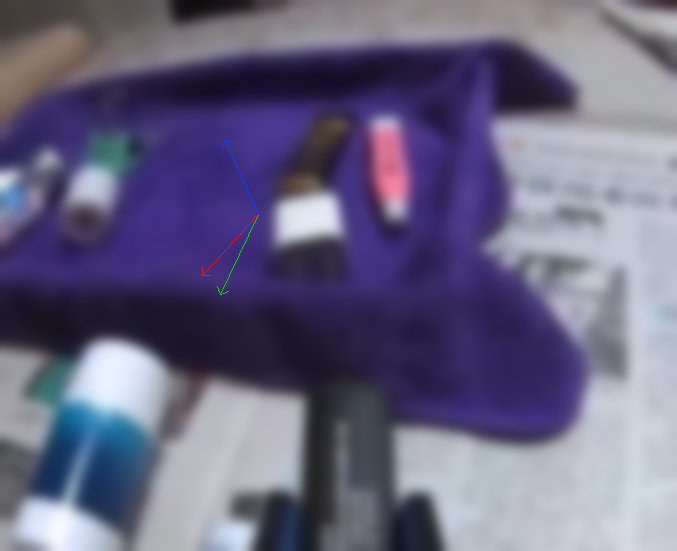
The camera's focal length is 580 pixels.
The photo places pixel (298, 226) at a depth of 22 centimeters.
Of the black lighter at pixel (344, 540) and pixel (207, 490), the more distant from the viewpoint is pixel (207, 490).
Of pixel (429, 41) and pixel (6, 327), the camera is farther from pixel (429, 41).
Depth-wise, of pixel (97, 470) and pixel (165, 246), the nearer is pixel (97, 470).
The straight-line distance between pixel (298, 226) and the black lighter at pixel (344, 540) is 14 centimeters.
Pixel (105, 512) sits 15 centimeters from the camera.
